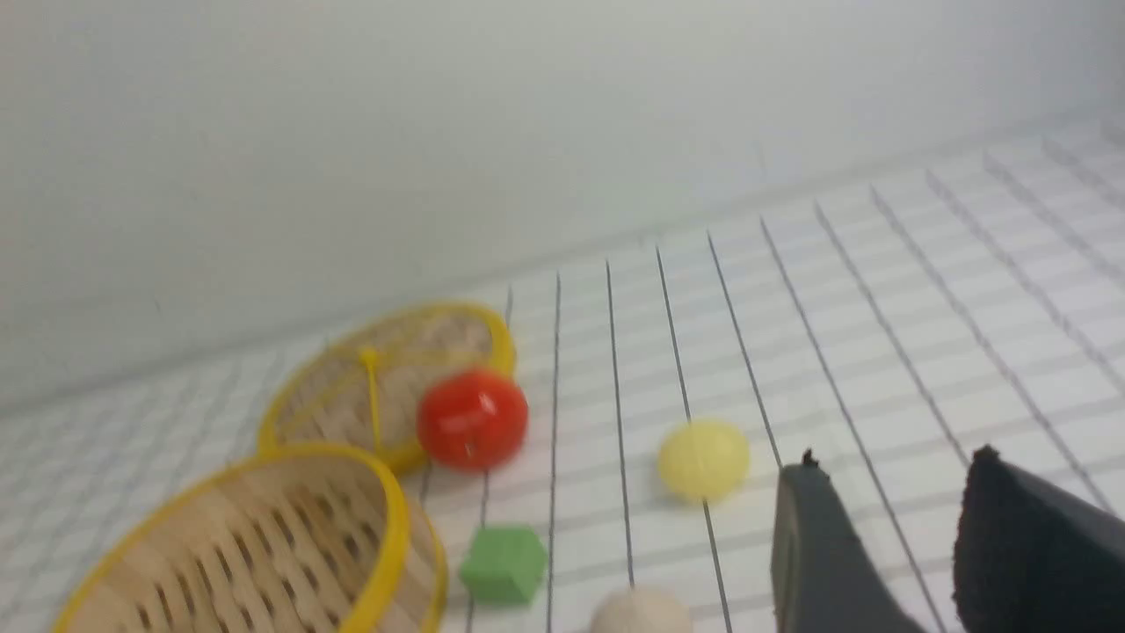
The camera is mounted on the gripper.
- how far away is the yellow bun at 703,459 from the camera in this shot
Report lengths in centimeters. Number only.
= 45.6
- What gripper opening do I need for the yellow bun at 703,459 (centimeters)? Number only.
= 5.4
